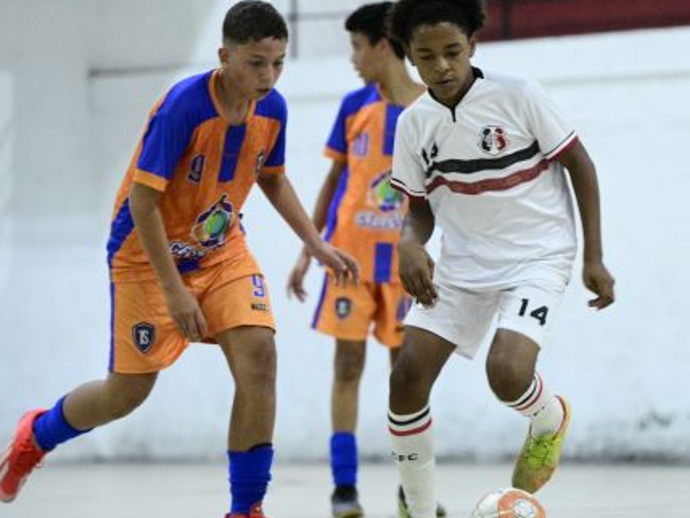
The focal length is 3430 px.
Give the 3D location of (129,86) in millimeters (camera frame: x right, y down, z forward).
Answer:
(-1648, -1322, 26289)

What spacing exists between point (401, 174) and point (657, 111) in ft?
36.7

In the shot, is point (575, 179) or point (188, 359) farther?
point (188, 359)

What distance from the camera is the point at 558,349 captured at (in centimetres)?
2344

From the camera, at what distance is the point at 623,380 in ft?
75.7

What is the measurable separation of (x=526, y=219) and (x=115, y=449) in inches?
590

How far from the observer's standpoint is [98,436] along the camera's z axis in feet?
86.9

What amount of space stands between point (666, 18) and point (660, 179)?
2611mm

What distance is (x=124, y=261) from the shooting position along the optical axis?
12.6m

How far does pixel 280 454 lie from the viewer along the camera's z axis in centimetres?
2528

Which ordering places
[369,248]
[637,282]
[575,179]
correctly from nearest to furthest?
1. [575,179]
2. [369,248]
3. [637,282]

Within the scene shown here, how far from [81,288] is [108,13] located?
84.3 inches

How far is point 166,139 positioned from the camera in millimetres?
11602

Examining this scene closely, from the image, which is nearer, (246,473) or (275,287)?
(246,473)

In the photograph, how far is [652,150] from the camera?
904 inches

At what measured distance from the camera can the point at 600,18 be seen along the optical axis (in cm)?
2576

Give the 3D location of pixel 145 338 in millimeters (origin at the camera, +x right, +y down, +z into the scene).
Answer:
(-728, 291, 12536)

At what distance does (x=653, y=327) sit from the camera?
903 inches

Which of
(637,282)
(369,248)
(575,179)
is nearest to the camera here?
(575,179)

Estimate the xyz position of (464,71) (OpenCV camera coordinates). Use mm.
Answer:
(398, -627, 11485)

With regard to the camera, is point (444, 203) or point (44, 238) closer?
point (444, 203)

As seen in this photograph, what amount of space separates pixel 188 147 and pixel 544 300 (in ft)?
4.54

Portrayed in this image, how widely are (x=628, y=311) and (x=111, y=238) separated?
10856 millimetres
